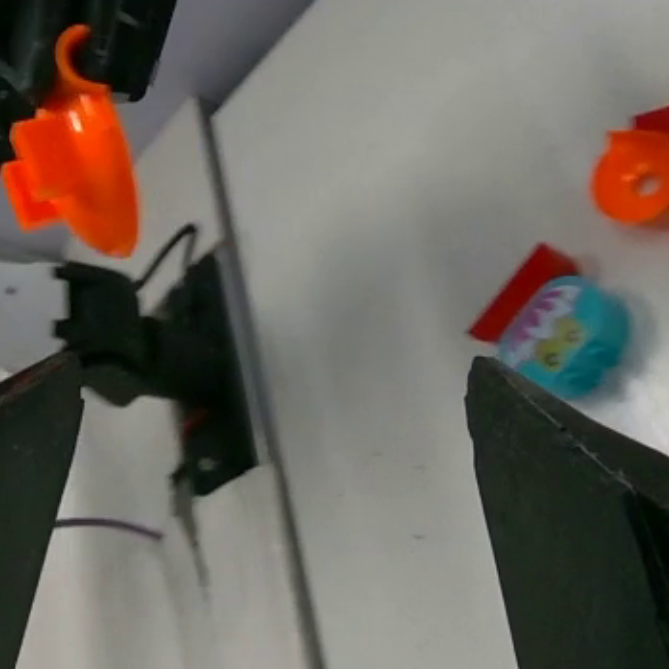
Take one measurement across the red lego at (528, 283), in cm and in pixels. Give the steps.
True span ≈ 6.3 cm
Edges: (468, 333), (563, 256)
Span in the image = √((563 − 468)² + (333 − 256)²) = 122 px
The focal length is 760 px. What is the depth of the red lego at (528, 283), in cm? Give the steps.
Depth = focal length × true span / span in the image = 760 × 6.3 / 122 = 39.2 cm
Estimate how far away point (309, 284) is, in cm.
56.7
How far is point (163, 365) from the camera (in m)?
0.57
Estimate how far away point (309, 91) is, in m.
0.63
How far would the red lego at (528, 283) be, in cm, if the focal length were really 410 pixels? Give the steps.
Depth = focal length × true span / span in the image = 410 × 6.3 / 122 = 21.2 cm
